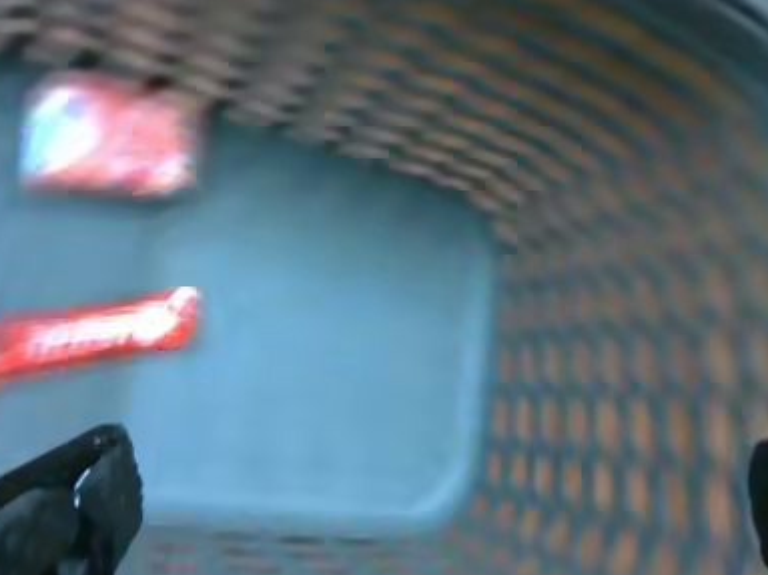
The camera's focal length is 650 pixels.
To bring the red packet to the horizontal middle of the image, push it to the right.
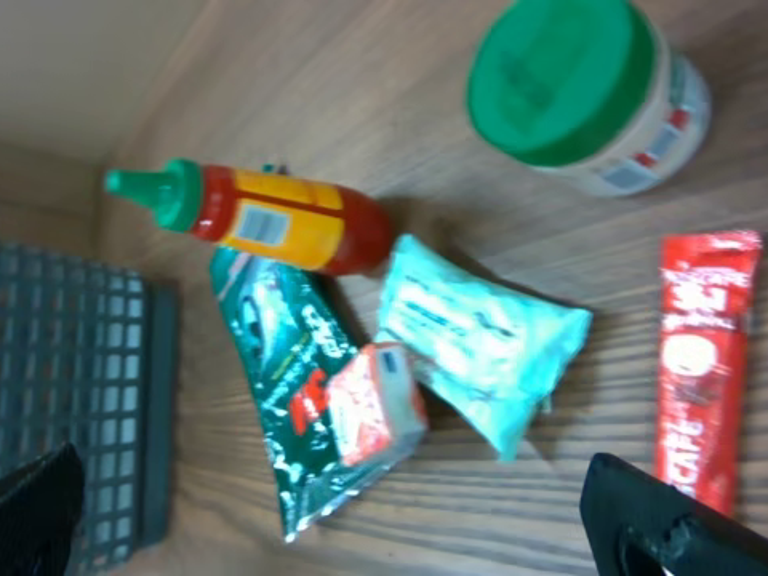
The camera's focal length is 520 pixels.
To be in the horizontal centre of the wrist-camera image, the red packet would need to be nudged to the left.
